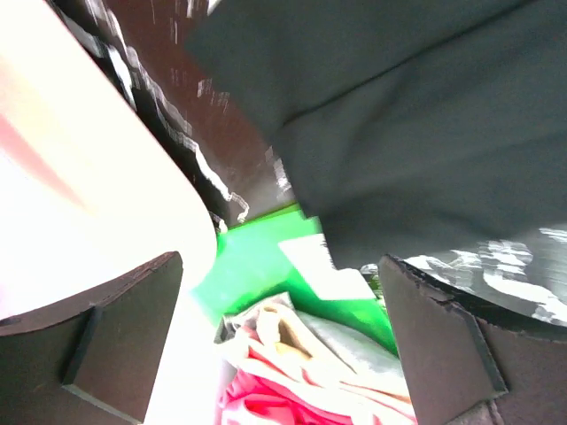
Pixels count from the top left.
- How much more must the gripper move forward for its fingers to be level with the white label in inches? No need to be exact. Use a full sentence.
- Measured along the approach axis, the fingertips are short of the white label by 3 inches.
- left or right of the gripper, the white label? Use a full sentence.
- In this image, the white label sits on the gripper's right.
